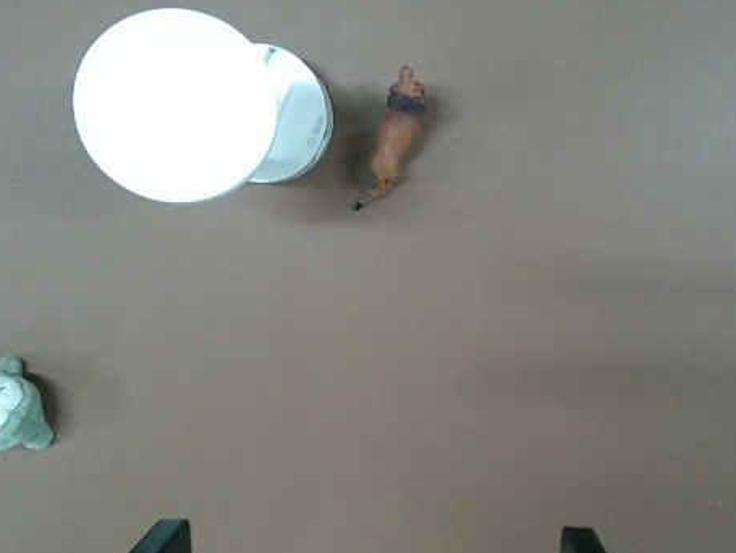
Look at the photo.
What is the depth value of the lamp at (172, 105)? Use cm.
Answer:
Approx. 38.3 cm
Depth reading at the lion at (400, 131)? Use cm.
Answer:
Approx. 53.6 cm
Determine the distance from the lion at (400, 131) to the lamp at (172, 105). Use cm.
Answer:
Approx. 20.9 cm
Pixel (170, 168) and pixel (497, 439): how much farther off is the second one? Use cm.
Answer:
Approx. 24.3 cm
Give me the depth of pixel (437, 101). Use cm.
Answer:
Approx. 58.6 cm
